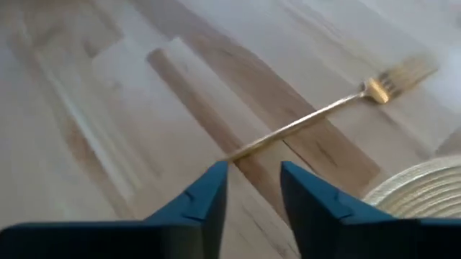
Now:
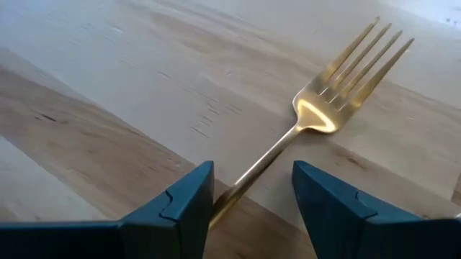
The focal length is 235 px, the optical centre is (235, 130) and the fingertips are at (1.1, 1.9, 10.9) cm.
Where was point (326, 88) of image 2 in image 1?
[385, 80]
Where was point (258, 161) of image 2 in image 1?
[331, 105]
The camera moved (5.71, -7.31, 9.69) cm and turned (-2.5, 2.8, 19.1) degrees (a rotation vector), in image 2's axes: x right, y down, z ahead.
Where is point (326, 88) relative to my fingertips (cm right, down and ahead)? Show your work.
In image 1: (385, 80)
Lens distortion: small
Without the rotation = (385, 80) rotated by (2.5, -2.8, -19.1) degrees = (346, 27)
Disparity in y = 27 - 88 = -61 px
Pixels from centre = 27 - 130 = -103 px
Depth = (focal length * move down - pixels from centre * move ahead) / disparity = (235 * (-7.31) - (-103) * 9.69) / (-61) = (-1717.85 - (-998.07)) / (-61) = -719.78 / (-61) = 11.8 cm
Right of the camera = (x - centre x) * depth / focal length = (326 - 235) * 11.8 / 235 = 4.6 cm
Down from the camera = (y - centre y) * depth / focal length = (88 - 130) * 11.8 / 235 = -2.1 cm
Offset = (right, down, depth) - fingertips = (4.6, -2.1, 11.8) - (1.1, 1.9, 10.9) = (3.5, -4.0, 0.9) cm
If I closed now, would that point be between the fingertips? no
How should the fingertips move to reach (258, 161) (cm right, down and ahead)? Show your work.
In image 1: (331, 105)
Lens distortion: small
Without the rotation = (331, 105) rotated by (2.5, -2.8, -19.1) degrees = (304, 67)
Disparity in y = 67 - 161 = -94 px
Pixels from centre = 67 - 130 = -63 px
Depth = (focal length * move down - pixels from centre * move ahead) / disparity = (235 * (-7.31) - (-63) * 9.69) / (-94) = (-1717.85 - (-610.47)) / (-94) = -1107.38 / (-94) = 11.8 cm
Right of the camera = (x - centre x) * depth / focal length = (258 - 235) * 11.8 / 235 = 1.2 cm
Down from the camera = (y - centre y) * depth / focal length = (161 - 130) * 11.8 / 235 = 1.6 cm
Offset = (right, down, depth) - fingertips = (1.2, 1.6, 11.8) - (1.1, 1.9, 10.9) = (0.1, -0.3, 0.9) cm
If I closed now, would that point be between the fingertips? maybe
